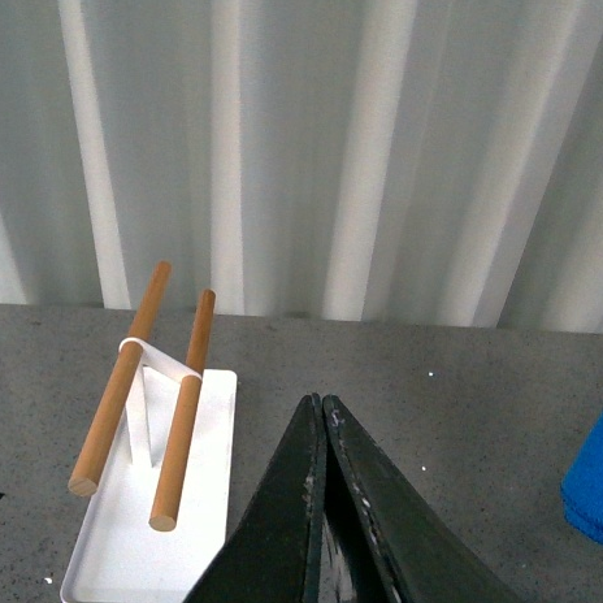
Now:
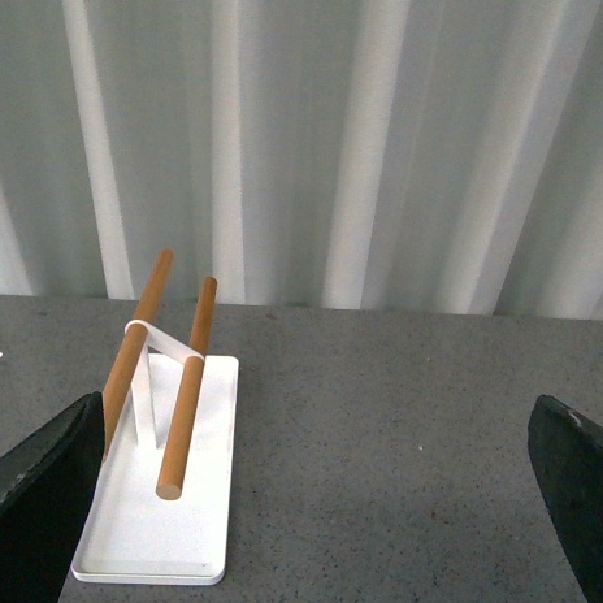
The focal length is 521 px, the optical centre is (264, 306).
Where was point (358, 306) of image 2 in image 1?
[359, 317]
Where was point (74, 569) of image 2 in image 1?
[63, 599]
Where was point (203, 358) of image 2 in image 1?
[200, 375]
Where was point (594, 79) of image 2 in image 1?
out of view
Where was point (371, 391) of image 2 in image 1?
[372, 408]
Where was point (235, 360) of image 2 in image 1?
[234, 374]
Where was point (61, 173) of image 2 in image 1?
[57, 180]
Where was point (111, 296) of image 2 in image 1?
[107, 306]
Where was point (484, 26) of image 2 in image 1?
[491, 34]
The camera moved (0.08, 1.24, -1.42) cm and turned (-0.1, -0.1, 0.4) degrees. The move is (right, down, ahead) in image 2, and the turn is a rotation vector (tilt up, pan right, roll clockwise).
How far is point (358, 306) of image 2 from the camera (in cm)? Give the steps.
Match in image 1: (359, 317)
Lens distortion: small
Without the rotation = (359, 317) rotated by (0.1, 0.1, -0.4) degrees = (360, 315)
Disparity in y = 315 - 306 = 9 px, too small to triangulate
Depth by eye: about 67.9 cm
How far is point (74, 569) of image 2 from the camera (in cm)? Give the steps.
Match in image 1: (63, 599)
Lens distortion: small
Without the rotation = (63, 599) rotated by (0.1, 0.1, -0.4) degrees = (66, 599)
Disparity in y = 599 - 569 = 30 px
Pixels from centre = 599 - 306 = 293 px
Depth = (focal length * move down - pixels from centre * move ahead) / disparity = (521 * 1.24 - 293 * (-1.42)) / 30 = (646.04 - (-416.06)) / 30 = 1062.1 / 30 = 35.4 cm
